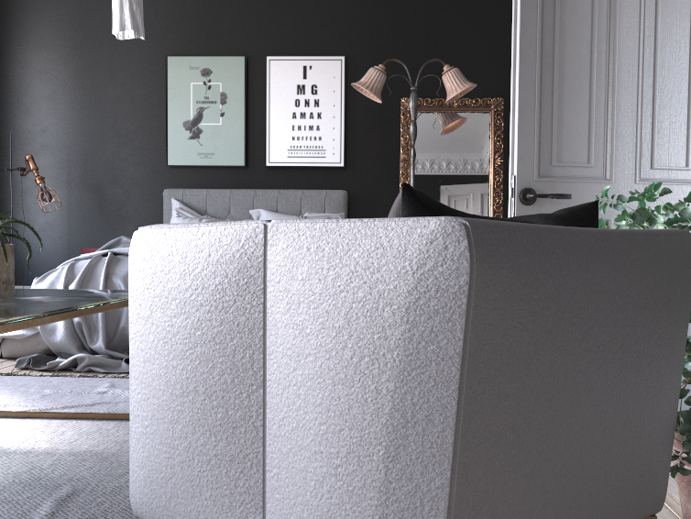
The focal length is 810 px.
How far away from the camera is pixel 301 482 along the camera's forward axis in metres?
1.18

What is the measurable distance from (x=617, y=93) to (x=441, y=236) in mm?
2922

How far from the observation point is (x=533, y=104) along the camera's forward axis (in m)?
3.57

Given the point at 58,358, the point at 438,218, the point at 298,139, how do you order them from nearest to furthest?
the point at 438,218 < the point at 58,358 < the point at 298,139

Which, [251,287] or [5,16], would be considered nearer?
[251,287]

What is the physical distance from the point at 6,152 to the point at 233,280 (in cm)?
771

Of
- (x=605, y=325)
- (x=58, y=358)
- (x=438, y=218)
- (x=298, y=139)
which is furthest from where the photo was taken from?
(x=298, y=139)

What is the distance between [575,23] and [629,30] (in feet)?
0.83

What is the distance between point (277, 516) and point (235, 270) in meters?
0.39

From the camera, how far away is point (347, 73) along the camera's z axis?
7.95 metres

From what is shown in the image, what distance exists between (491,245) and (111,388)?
136 inches

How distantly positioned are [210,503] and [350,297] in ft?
1.54

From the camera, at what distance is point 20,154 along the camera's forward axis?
26.9 ft

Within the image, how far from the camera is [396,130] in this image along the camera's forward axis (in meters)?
7.92

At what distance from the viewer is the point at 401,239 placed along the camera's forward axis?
1.06m

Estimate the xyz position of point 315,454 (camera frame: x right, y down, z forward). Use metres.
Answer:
(-0.04, 0.28, 1.16)

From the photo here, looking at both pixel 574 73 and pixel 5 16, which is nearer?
pixel 574 73

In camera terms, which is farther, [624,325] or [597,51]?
[597,51]

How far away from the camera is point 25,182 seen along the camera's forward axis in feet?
26.9

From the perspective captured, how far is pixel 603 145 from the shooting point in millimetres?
3652

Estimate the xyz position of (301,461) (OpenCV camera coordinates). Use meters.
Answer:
(-0.07, 0.30, 1.18)

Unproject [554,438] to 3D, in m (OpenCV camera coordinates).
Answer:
(0.30, 0.26, 1.14)

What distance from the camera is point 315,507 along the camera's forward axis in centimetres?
116
